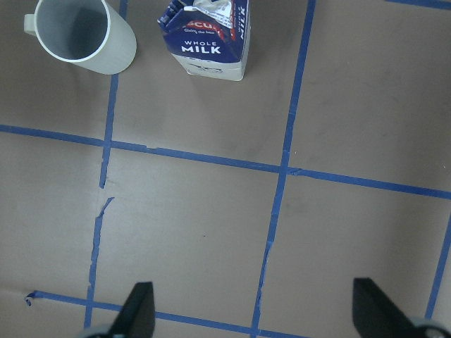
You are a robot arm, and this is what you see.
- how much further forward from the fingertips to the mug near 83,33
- 28.9 centimetres
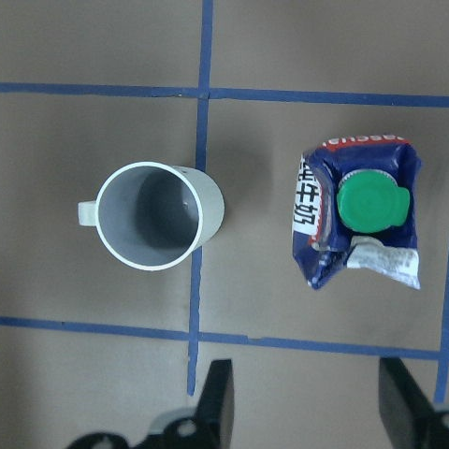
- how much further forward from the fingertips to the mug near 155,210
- 26.6 centimetres
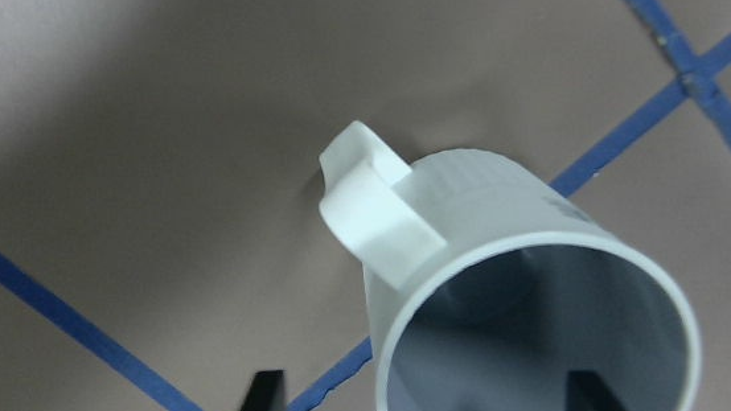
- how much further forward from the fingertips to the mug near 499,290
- 9.0 centimetres
